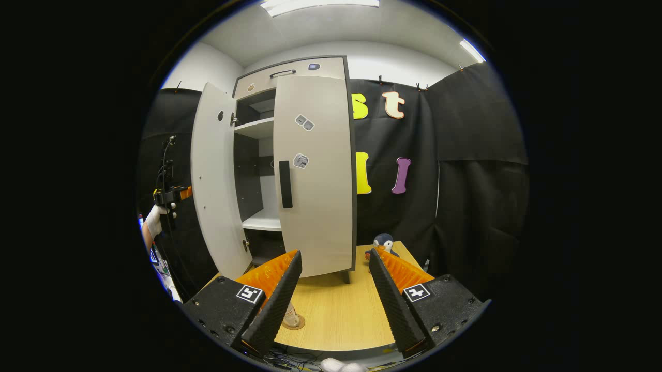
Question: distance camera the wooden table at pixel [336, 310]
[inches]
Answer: 18.5 in

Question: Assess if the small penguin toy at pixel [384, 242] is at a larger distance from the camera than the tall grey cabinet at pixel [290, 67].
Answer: Yep

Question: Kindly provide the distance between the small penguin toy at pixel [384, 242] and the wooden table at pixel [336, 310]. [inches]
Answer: 16.1 in

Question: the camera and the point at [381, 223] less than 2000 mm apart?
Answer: Yep

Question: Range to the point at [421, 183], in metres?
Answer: 1.147 m

